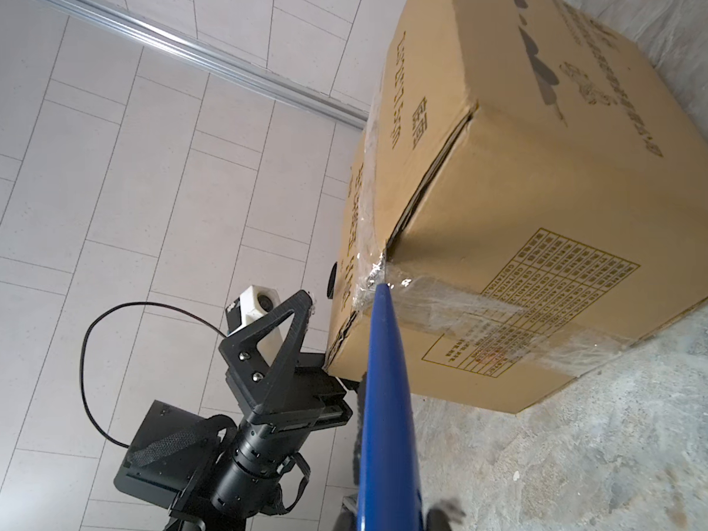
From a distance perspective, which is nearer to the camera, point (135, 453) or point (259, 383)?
point (259, 383)

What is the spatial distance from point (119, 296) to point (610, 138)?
783 millimetres

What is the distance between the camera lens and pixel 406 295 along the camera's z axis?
0.222m

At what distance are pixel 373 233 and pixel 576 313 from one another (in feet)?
0.433

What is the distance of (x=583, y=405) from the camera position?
0.277m

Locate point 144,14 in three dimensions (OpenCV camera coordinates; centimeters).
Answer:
(-38.1, -42.9, 81.7)

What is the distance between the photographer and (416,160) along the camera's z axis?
19.2 cm

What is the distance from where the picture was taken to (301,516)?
715mm

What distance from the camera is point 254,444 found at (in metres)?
0.322

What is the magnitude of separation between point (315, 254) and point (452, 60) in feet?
2.208

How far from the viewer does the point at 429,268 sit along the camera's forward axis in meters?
0.208

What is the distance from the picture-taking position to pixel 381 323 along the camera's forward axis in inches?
5.24

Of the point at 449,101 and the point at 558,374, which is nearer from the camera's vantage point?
the point at 449,101

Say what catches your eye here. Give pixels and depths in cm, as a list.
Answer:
- printed chart (543, 299): 22.1 cm

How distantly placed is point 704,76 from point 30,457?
0.941m

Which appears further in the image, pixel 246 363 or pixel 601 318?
pixel 246 363

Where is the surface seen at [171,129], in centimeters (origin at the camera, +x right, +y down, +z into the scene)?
(-35.0, -24.1, 83.2)

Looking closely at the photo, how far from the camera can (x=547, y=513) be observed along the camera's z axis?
0.278 m
